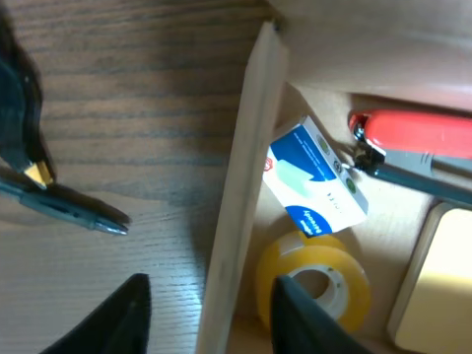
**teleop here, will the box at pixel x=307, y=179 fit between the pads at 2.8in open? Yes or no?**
Yes.

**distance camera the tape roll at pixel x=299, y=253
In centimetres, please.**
~15.4cm.

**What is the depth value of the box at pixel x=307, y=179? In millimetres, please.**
~142mm.

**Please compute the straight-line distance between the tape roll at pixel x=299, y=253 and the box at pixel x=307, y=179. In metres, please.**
~0.037m.

